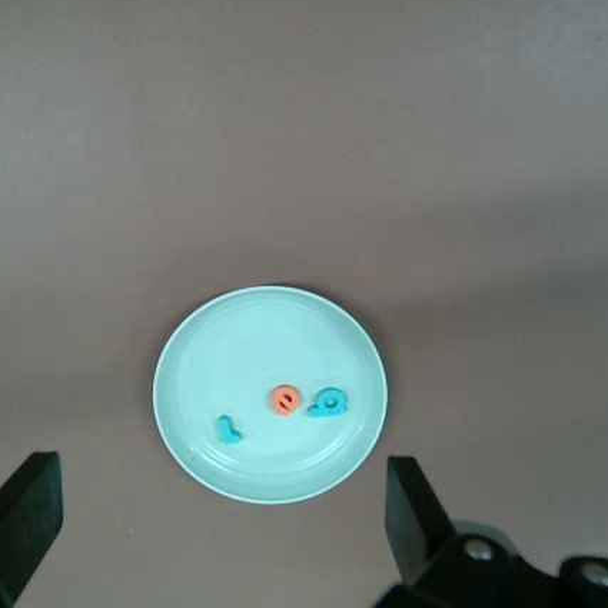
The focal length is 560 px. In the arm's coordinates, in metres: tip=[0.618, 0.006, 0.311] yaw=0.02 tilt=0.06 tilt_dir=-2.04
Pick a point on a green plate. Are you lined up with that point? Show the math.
Green plate: pixel (219, 349)
Where the gripper would land: (259, 275)
Gap right in the picture ≈ -0.035 m
Gap up in the picture ≈ -0.064 m
Picture right, in the arm's axes = (cos(yaw), sin(yaw)) = (cos(0.02), sin(0.02)) = (1.000, 0.020)
Picture up, in the arm's axes = (-sin(yaw), cos(yaw)) = (-0.020, 1.000)
Move = gap right · picture right + gap up · picture up = -0.035 · (1.000, 0.020) + (-0.064) · (-0.020, 1.000) = (-0.034, -0.065) m
Goal = tip + move = (0.618, 0.006) + (-0.034, -0.065) = (0.584, -0.059) m
Distance to move = √((-0.034)² + (-0.065)²) = 0.073 m
Lined up (within 0.02 m)? 0.073 ≥ 0.02, so no
